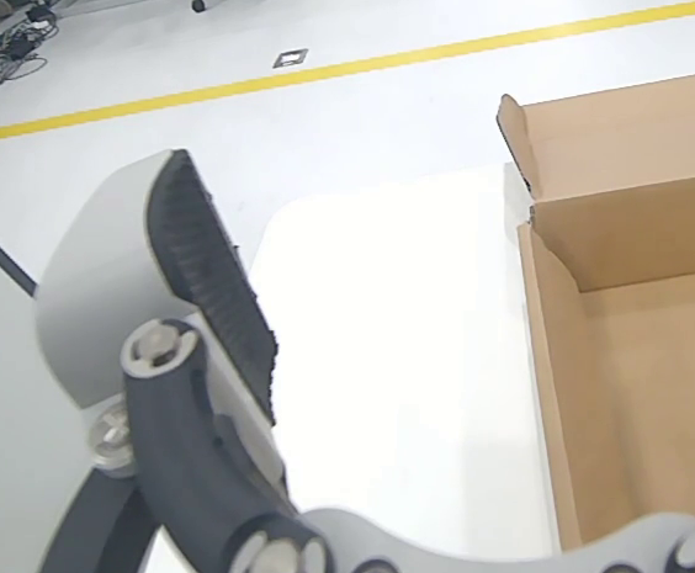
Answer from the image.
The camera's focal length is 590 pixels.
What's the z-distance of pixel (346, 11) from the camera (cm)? Approximately 241.9 centimetres
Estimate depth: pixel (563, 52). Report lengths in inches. Approximately 68.1 inches
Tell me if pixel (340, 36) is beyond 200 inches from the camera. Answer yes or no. No
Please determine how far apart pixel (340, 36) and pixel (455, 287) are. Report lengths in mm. Approximately 2114 millimetres
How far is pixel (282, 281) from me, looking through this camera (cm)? Approximately 46.6 centimetres
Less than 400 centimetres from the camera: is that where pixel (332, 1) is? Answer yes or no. Yes
